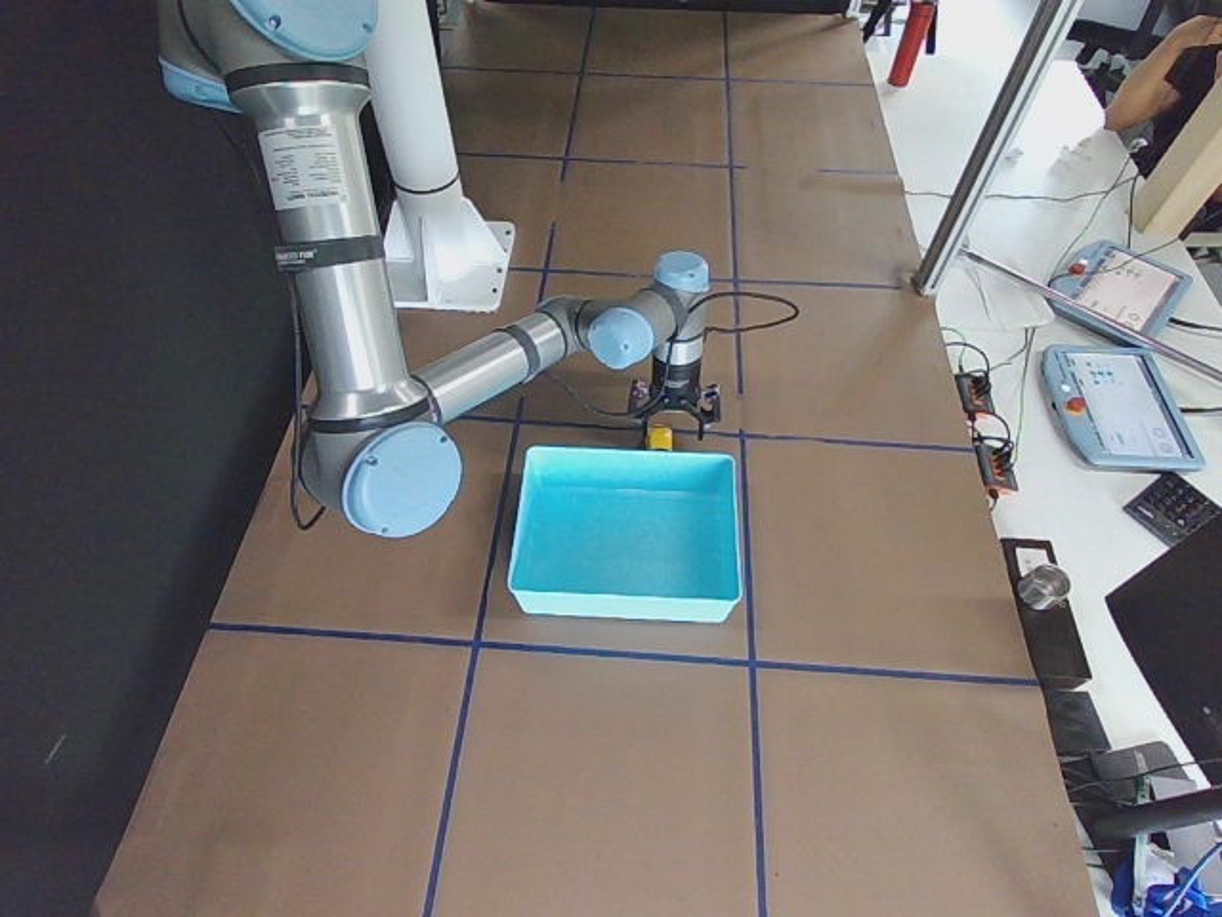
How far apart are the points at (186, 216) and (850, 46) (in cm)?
185.9
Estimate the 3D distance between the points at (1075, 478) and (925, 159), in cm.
101.3
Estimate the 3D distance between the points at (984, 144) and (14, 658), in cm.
156.1
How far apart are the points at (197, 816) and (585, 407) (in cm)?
81.5
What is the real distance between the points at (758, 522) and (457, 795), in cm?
59.3
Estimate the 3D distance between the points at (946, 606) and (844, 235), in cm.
86.1
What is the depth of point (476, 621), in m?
1.042
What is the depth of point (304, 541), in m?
1.118
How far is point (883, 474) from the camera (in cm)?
119.5
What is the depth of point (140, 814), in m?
0.898
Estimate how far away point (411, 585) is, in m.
1.078
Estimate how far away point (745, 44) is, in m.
2.049
